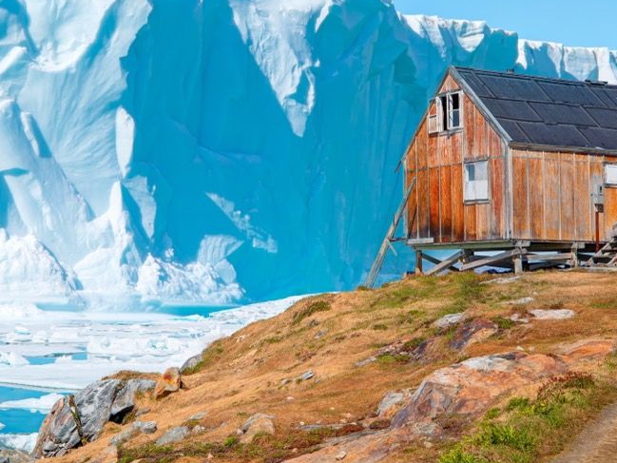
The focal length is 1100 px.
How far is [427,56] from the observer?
213 ft

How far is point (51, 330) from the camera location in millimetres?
46148

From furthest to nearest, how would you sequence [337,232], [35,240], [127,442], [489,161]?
[337,232] → [35,240] → [489,161] → [127,442]

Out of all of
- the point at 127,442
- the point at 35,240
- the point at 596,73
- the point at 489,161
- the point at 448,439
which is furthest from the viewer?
the point at 596,73

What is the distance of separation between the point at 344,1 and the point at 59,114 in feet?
53.4

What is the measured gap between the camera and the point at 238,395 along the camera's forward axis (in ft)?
59.4

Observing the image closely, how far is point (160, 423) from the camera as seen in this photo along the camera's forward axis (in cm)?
1785

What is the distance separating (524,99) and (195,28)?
32.3m

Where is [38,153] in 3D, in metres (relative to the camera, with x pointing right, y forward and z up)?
(-13.40, 54.45, 3.87)

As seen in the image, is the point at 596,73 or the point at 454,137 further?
the point at 596,73

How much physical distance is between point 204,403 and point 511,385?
24.1ft

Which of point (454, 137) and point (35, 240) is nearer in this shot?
point (454, 137)

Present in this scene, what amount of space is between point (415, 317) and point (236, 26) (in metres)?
40.6

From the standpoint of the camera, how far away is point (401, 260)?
65353 mm

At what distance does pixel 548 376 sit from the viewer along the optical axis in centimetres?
1288

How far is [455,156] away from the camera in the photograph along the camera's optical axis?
27040 mm

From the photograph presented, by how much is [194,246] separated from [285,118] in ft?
28.6

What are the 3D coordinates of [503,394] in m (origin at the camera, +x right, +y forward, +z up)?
(2.18, 12.42, -1.82)

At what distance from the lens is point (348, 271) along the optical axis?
63.1m

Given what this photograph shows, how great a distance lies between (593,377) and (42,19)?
48076 mm

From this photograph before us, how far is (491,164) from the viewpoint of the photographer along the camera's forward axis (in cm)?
2578

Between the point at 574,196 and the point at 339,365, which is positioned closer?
the point at 339,365

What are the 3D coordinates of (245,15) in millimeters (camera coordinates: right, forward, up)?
(-3373, 59183, 11599)
